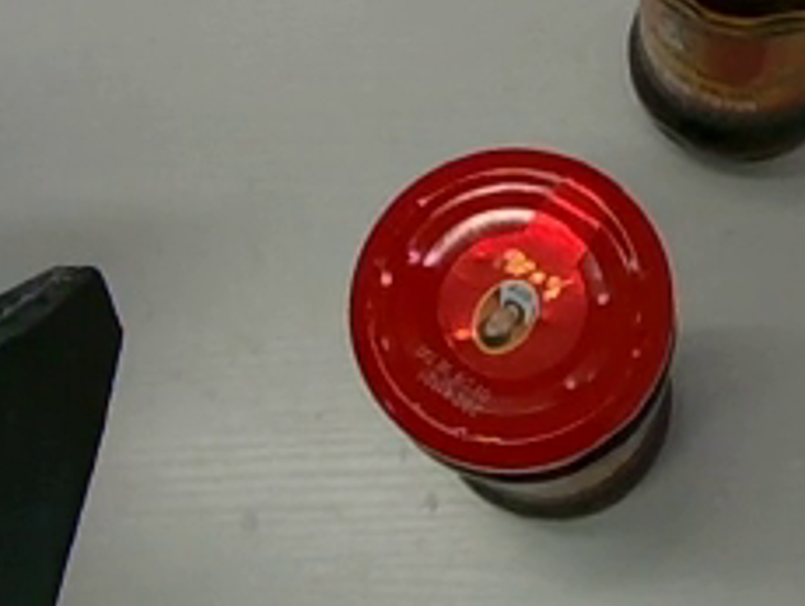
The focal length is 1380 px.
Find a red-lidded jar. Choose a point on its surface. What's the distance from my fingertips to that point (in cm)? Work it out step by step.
Where the fingertips would meet: at (516, 300), depth ≈ 14.9 cm
Red-lidded jar: at (509, 288), depth ≈ 27.6 cm
Ahead = object depth − fingertip depth = 27.6 − 14.9 = 12.7 cm
Right of the fingertips ≈ -0.1 cm
Down from the fingertips ≈ 1.6 cm
Straight-line distance = √(ahead² + right² + down²) = √(12.7² + (-0.1)² + 1.6²) = 12.8 cm
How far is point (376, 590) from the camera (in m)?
0.38
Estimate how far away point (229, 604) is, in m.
0.39
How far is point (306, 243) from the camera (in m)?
0.42
